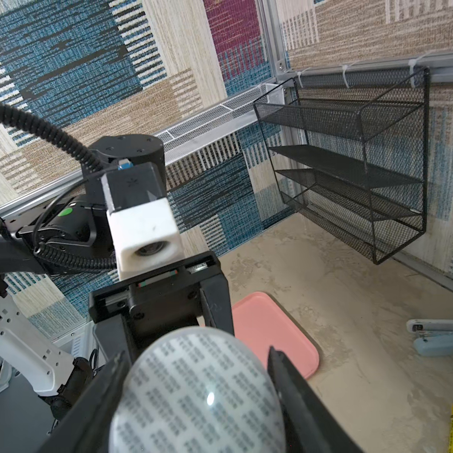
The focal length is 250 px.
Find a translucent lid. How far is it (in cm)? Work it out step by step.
Location: (198, 411)
Endpoints: (123, 389), (274, 389)
Size in pixels = 274 − 123 = 151 px
True size ≈ 4.5 cm
Distance = focal length × true size ÷ size in pixels = 250 × 4.5 ÷ 151 = 7.5 cm
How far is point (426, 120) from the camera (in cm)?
39.7
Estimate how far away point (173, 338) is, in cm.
8.4
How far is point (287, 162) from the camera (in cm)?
83.9
